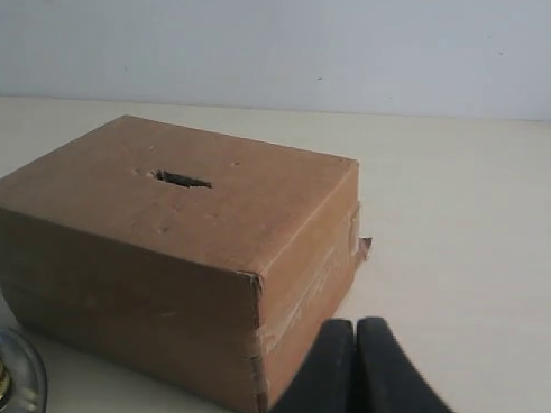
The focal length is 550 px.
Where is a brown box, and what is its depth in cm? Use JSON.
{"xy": [186, 255], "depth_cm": 28.2}
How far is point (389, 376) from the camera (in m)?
0.090
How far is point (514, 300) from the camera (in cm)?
41.0
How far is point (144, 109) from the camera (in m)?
0.719
